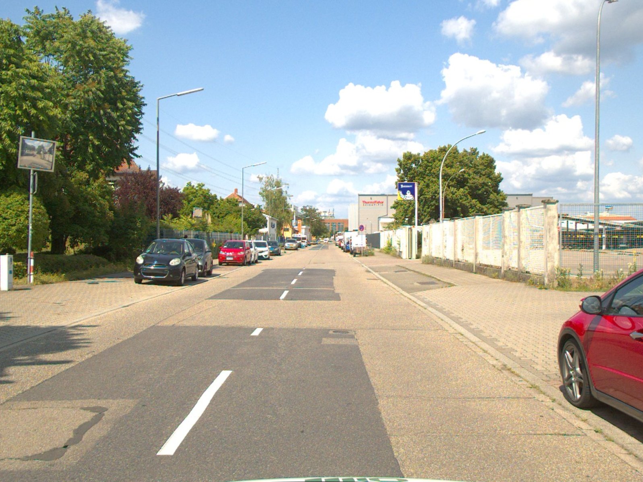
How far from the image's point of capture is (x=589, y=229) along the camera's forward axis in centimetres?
1798

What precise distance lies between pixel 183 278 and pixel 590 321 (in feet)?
59.1

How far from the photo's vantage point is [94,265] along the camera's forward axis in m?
26.8

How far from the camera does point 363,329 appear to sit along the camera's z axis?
36.9 feet

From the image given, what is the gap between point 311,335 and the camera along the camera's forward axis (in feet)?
34.2

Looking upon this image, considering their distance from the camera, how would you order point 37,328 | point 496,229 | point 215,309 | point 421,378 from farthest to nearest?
point 496,229 > point 215,309 > point 37,328 > point 421,378

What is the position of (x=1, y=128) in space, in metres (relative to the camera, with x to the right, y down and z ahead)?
(-10.06, -3.37, 20.33)

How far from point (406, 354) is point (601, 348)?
3.54m

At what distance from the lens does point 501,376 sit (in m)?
7.40

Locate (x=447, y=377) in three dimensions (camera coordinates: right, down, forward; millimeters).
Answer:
(1426, 1470, 7348)

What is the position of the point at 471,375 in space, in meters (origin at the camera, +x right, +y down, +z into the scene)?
(1.71, 1.46, 7.39)

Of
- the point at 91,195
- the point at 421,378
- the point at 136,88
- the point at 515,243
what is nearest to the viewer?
the point at 421,378

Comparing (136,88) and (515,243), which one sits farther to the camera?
(136,88)

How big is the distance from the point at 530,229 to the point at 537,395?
14748mm

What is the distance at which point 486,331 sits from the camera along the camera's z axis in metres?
10.7

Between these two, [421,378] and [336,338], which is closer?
[421,378]

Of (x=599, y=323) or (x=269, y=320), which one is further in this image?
(x=269, y=320)

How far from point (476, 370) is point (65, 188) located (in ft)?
75.3

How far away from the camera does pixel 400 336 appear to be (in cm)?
1043

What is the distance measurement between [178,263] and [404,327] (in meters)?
12.6

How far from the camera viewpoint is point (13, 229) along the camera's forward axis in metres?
20.2

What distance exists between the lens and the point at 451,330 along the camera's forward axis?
36.5 ft

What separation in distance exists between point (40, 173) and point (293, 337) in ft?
56.9
